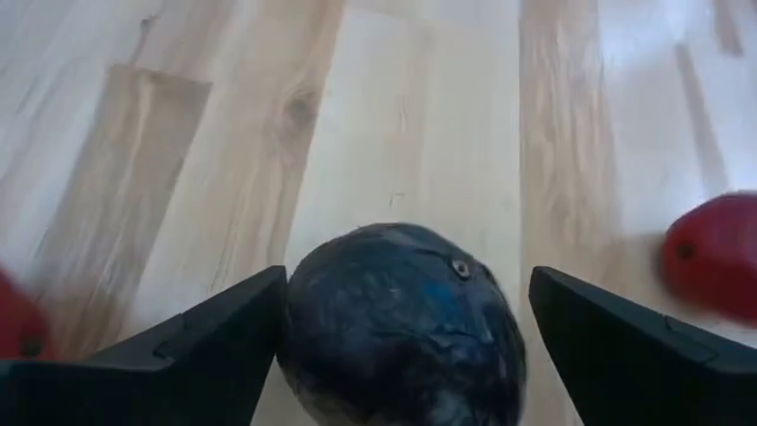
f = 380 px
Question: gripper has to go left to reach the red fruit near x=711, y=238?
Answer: No.

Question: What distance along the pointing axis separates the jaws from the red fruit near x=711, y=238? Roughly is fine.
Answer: Approximately 1 in.

